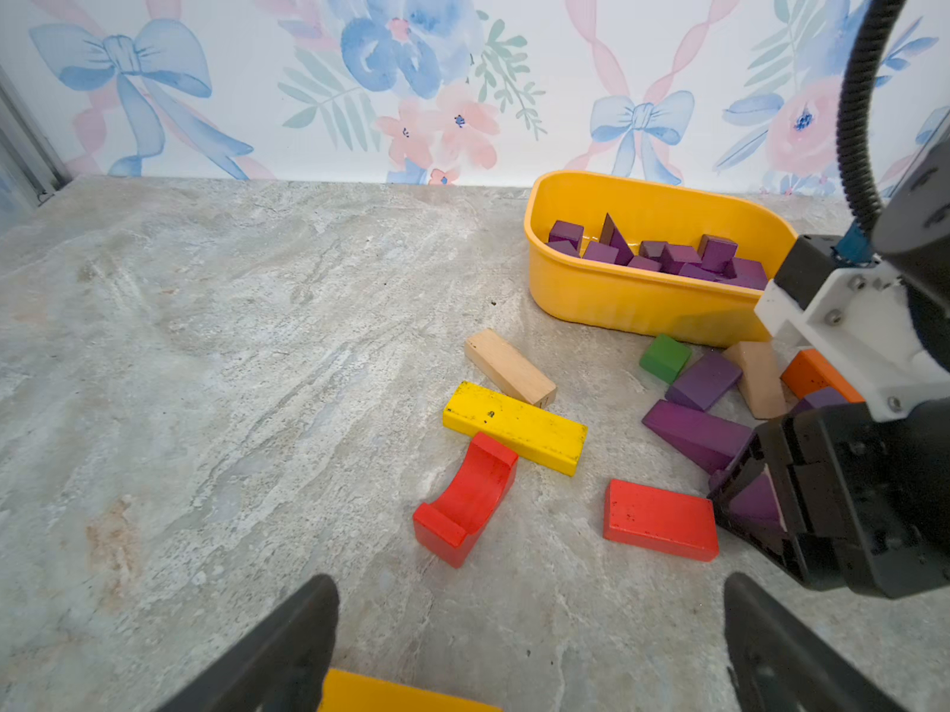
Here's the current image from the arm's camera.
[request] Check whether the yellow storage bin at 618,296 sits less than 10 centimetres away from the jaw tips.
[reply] No
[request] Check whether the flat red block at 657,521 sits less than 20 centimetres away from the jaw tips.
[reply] Yes
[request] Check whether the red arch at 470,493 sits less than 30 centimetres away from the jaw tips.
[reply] Yes
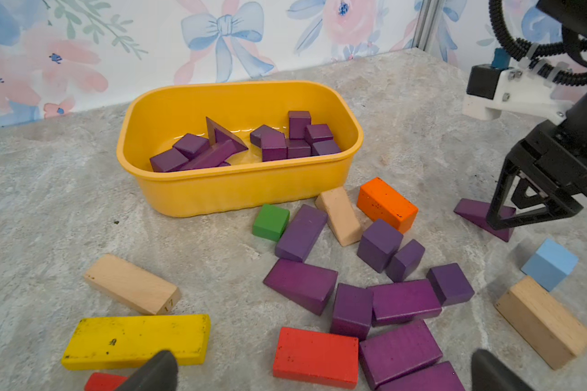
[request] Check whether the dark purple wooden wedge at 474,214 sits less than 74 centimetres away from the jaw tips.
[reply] Yes
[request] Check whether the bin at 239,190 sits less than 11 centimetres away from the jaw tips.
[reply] No
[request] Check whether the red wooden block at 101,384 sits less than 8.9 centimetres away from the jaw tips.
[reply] No
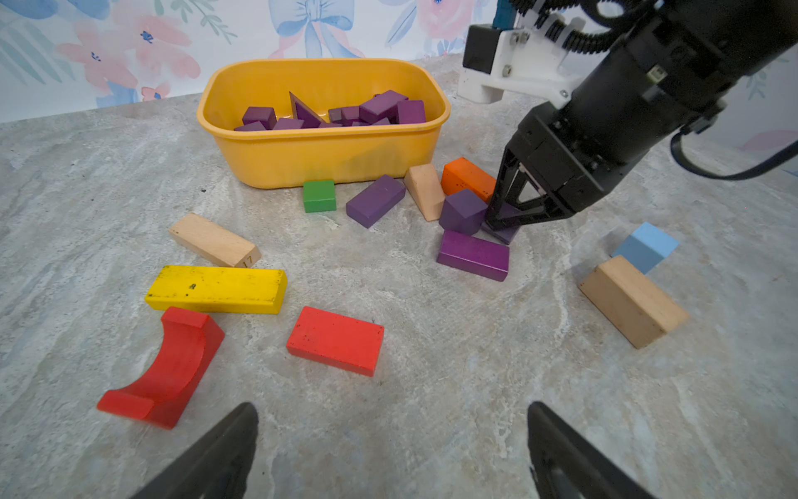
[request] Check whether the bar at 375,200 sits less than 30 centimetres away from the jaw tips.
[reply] Yes
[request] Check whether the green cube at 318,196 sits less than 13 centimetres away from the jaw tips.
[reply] No
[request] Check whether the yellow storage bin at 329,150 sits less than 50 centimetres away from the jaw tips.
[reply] Yes
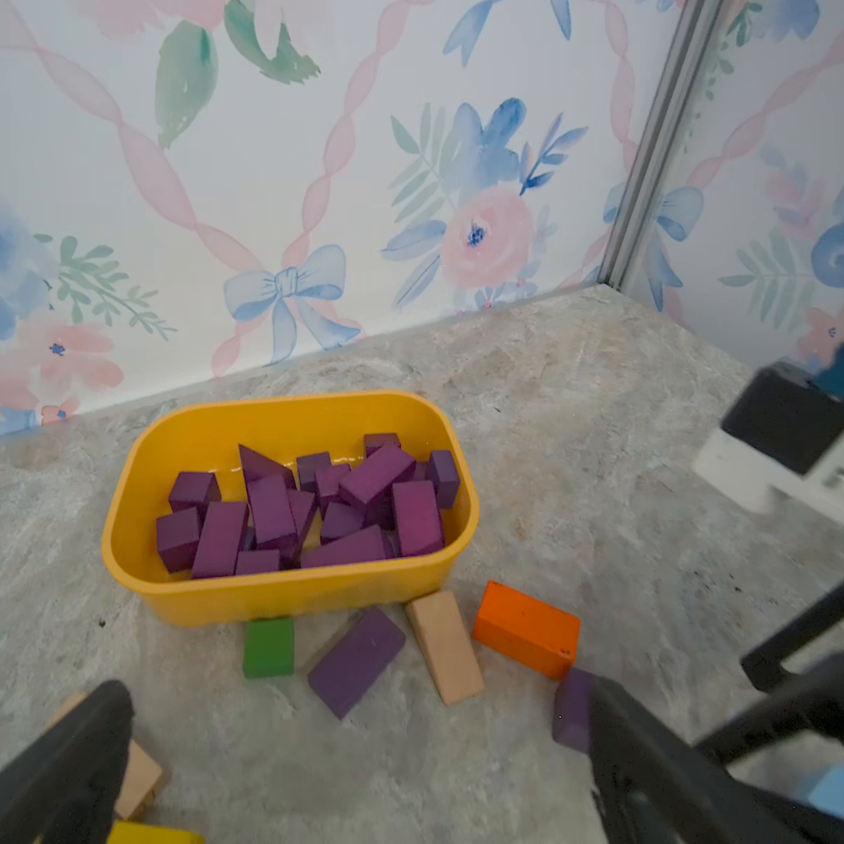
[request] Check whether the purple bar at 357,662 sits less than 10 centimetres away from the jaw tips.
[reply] No
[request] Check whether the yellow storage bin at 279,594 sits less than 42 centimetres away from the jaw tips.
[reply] Yes
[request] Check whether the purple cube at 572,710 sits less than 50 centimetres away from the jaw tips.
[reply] Yes
